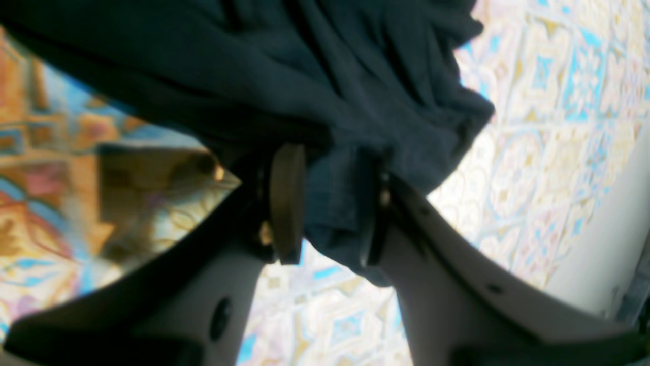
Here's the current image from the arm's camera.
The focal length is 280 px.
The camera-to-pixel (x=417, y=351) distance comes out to 76 mm.
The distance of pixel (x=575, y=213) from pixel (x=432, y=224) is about 409 mm.
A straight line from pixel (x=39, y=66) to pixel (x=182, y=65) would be 48 mm long.
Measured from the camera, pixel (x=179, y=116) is 106 mm away.
